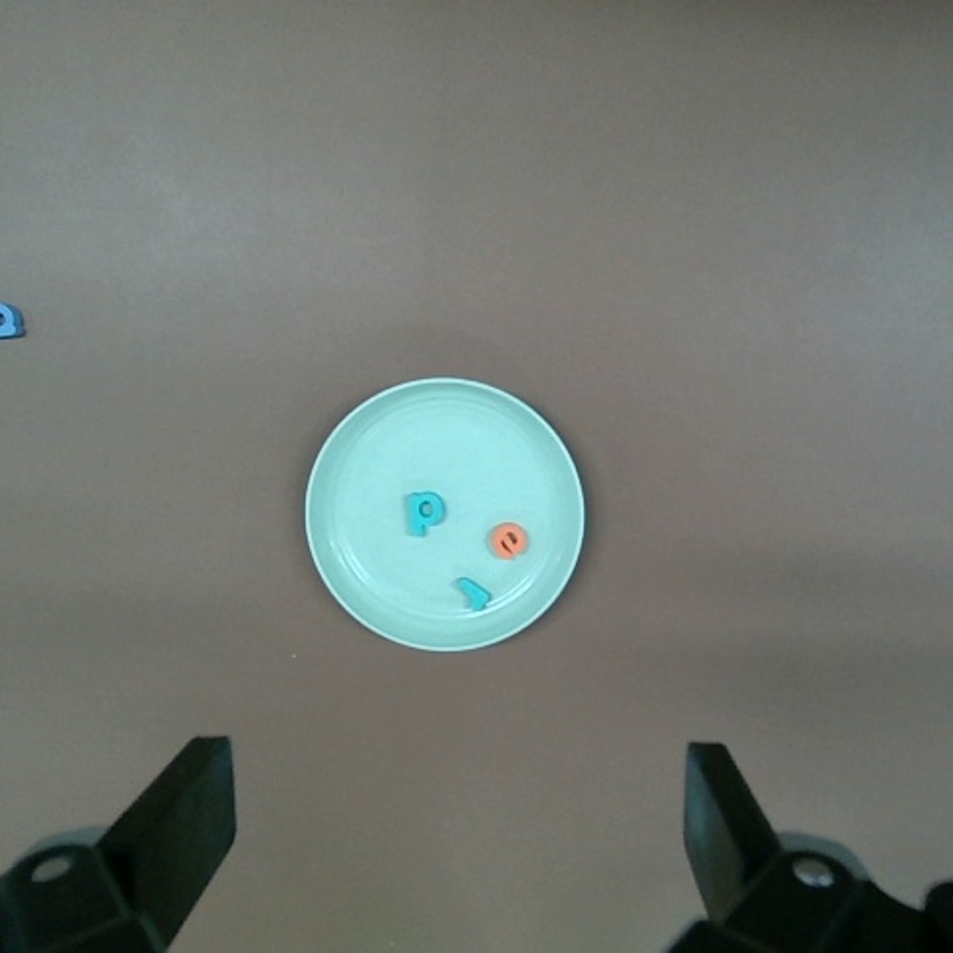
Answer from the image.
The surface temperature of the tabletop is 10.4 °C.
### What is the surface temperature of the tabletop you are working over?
The tabletop's surface temperature is 10.4 °C.

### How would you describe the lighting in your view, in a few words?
Dim and fairly even

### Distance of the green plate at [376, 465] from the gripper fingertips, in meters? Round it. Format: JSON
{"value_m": 0.41}

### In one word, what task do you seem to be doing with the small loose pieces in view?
Sorting

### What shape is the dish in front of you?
It is round.

